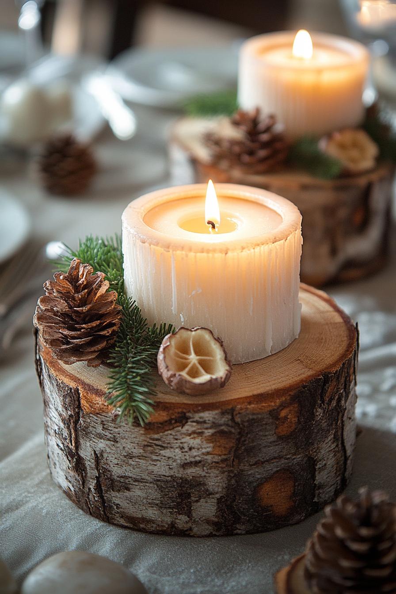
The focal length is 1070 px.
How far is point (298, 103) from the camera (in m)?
0.775
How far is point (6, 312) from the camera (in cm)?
72.6
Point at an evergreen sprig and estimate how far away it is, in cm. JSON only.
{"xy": [129, 335], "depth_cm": 54.2}
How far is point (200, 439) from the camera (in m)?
0.519
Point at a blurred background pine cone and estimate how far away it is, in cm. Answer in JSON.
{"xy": [248, 143], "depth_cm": 77.0}
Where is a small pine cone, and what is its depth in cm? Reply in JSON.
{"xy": [78, 314], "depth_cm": 53.7}
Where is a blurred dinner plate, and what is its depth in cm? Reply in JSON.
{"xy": [172, 74], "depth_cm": 101.7}
